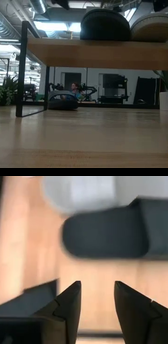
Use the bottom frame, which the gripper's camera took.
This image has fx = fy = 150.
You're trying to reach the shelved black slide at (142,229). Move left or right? Right.
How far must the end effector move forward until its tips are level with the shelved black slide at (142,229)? 5.4 inches.
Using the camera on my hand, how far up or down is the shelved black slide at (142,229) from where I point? Up: 0.9 inches.
